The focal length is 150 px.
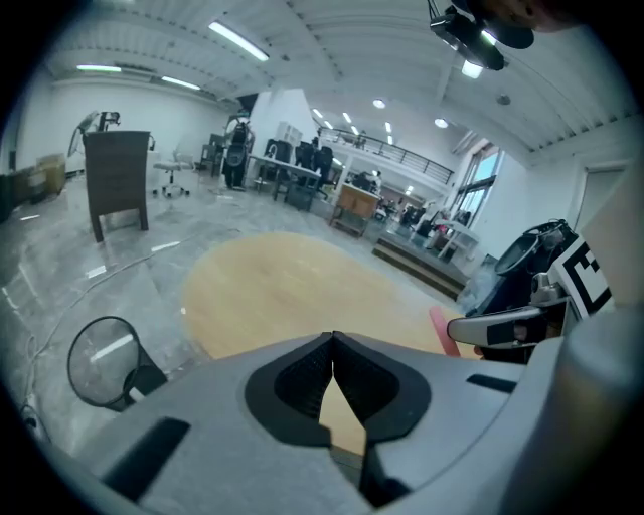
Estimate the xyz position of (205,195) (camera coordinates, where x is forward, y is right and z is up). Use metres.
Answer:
(1.840, -1.846, 0.943)

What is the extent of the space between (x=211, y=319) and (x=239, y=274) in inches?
4.38

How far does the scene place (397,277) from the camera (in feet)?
5.821

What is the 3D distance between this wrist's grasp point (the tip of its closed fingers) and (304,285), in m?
0.213

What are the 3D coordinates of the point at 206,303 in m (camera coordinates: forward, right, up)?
(0.189, -0.183, -0.068)

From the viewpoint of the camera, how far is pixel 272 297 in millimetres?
254

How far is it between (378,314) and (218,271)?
33.7cm

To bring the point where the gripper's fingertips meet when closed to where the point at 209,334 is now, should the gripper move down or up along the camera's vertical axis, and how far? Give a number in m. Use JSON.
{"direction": "down", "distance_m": 0.045}

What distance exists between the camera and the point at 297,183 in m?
3.004

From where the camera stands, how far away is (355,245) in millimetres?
2204

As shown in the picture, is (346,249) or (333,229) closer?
(346,249)

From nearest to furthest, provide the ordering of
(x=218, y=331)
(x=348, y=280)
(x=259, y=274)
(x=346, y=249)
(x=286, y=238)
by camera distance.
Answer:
(x=218, y=331) → (x=259, y=274) → (x=348, y=280) → (x=286, y=238) → (x=346, y=249)

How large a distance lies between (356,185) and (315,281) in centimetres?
348.4

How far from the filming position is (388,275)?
1719 mm

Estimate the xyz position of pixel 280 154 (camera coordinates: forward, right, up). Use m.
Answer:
(3.102, -1.137, 2.447)

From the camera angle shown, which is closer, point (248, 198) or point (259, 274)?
point (259, 274)

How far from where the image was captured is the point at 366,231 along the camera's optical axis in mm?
2747

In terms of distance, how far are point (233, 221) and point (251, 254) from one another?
143.8 cm

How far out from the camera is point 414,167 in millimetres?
4011

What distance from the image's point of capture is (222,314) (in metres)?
0.188

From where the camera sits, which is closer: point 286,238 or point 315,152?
point 286,238

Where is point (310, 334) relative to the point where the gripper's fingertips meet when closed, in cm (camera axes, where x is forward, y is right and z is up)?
(10.8, -3.6, -6.4)

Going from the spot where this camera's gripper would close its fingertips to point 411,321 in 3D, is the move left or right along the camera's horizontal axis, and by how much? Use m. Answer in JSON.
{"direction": "right", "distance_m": 0.189}

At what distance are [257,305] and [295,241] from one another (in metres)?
0.279

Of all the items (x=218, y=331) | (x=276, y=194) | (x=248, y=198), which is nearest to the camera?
(x=218, y=331)

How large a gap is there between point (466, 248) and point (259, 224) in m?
3.455

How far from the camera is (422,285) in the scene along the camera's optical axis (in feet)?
5.999
